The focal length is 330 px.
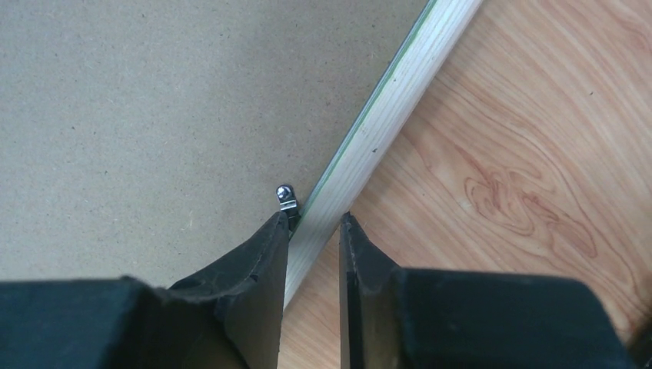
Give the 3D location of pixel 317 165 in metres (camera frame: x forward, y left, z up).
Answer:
(0.149, 0.002, 0.008)

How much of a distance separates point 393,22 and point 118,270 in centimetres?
16.9

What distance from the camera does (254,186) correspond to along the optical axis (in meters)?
0.149

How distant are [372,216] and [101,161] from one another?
12.6cm

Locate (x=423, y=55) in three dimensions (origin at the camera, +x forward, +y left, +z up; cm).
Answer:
(13.2, -4.0, 5.1)

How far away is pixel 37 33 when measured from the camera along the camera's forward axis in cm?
13.0

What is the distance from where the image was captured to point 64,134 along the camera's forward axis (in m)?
0.140

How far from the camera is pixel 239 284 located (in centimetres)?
7.3

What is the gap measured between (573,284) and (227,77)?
5.25 inches

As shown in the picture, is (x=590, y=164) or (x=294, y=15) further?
(x=590, y=164)

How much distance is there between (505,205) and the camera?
0.162 metres

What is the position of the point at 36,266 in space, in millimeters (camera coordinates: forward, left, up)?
(156, 136, -40)

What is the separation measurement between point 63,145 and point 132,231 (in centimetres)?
4.7

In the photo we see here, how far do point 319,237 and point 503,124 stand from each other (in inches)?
3.94

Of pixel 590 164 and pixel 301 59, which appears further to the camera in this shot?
pixel 590 164

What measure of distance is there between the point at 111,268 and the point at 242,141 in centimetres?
9.0

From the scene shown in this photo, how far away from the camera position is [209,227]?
153 mm

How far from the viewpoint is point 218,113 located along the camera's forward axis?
140 millimetres

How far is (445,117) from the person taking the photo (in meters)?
0.151

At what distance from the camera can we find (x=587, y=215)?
0.164 m
